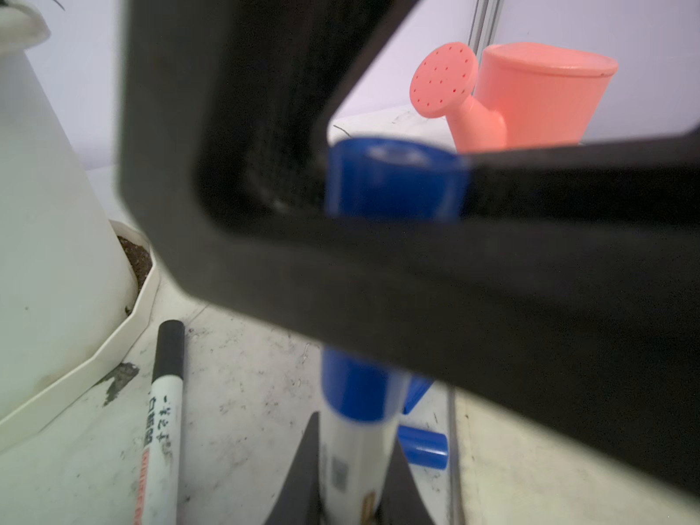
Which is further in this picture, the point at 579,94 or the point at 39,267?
the point at 579,94

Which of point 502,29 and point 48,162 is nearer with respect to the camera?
point 48,162

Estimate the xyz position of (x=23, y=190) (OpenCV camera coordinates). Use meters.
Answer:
(-0.124, -0.026, 0.112)

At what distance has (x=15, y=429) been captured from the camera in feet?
0.433

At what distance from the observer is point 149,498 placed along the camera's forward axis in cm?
11.3

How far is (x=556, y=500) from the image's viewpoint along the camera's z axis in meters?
0.122

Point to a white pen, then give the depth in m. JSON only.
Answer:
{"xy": [356, 459], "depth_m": 0.053}

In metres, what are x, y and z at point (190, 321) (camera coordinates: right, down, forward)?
(-0.100, 0.035, 0.187)

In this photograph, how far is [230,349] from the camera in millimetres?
173

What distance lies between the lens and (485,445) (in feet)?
0.445

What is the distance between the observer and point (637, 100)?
0.401 metres

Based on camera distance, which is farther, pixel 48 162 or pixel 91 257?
pixel 91 257

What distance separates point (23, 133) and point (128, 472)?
0.443 feet

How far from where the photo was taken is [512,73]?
0.211 m

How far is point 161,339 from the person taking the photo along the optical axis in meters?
0.163

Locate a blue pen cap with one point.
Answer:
(393, 182)

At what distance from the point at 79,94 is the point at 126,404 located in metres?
0.308

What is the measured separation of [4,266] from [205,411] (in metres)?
0.097

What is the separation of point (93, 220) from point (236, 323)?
9.0 centimetres
